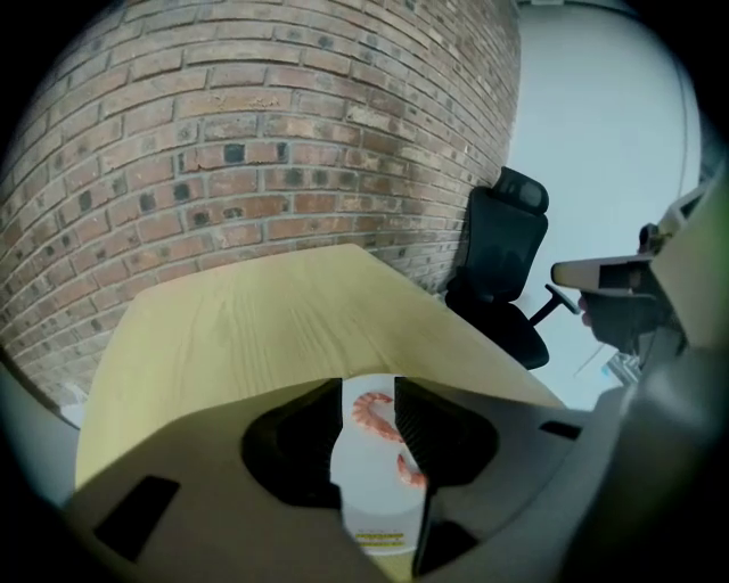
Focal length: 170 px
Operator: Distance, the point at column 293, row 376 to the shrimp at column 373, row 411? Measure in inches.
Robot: 3.6
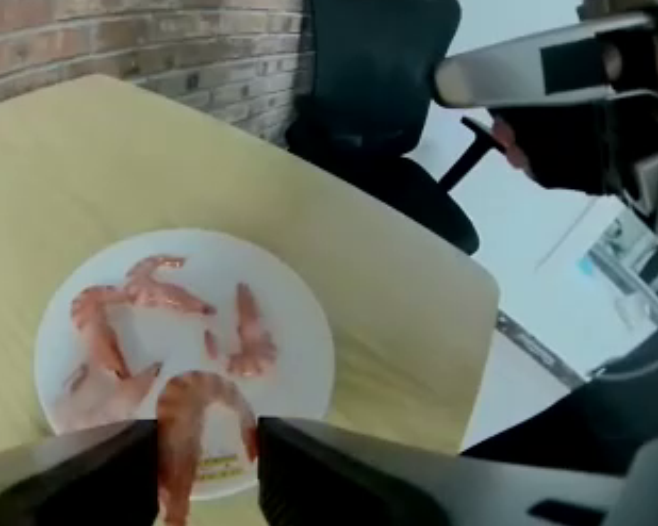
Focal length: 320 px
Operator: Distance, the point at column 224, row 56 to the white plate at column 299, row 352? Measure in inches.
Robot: 29.0
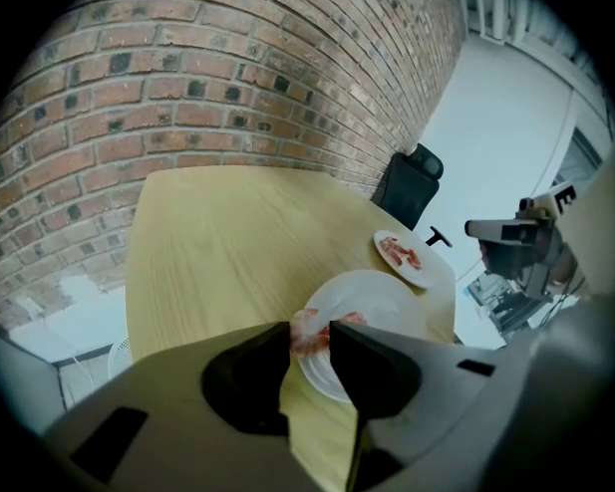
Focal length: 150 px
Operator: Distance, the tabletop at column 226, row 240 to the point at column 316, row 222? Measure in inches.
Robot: 6.1
